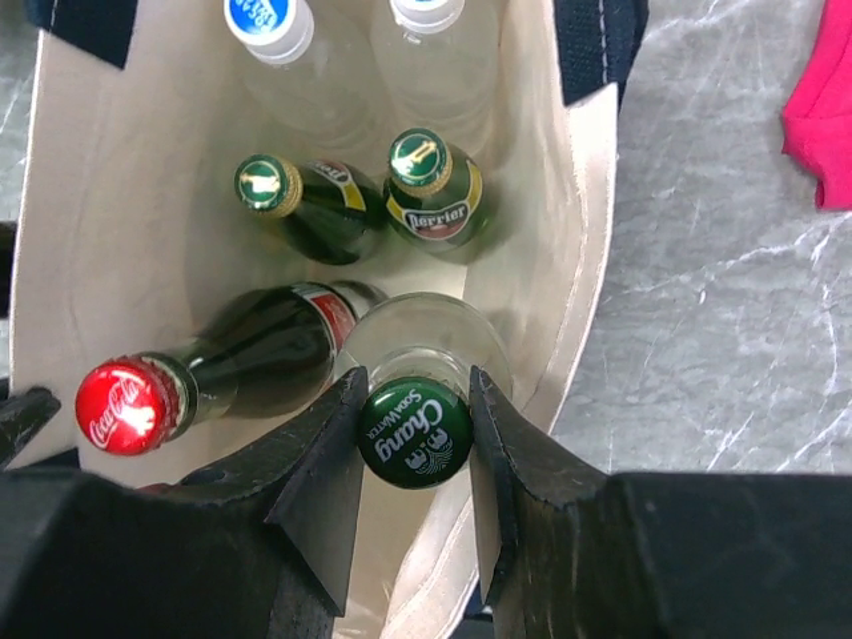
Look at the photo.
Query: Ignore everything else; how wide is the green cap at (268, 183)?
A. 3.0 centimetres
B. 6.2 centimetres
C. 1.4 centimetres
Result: A. 3.0 centimetres
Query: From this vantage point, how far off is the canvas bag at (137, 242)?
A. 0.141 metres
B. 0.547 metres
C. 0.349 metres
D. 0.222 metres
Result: D. 0.222 metres
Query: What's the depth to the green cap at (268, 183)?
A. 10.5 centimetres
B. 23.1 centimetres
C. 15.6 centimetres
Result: B. 23.1 centimetres
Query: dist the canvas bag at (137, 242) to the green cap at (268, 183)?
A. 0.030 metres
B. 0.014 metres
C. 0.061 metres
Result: C. 0.061 metres
